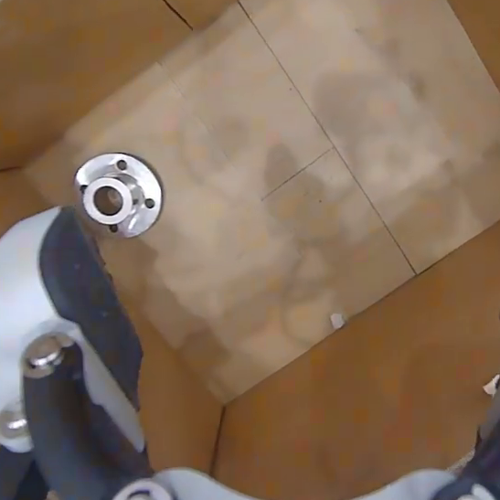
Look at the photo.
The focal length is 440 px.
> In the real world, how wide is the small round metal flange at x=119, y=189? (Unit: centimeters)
5.8 centimeters.
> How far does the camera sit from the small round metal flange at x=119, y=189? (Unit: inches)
11.2 inches.
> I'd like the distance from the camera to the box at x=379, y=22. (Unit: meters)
0.280 meters.
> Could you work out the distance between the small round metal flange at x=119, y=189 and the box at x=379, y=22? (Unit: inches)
7.9 inches.
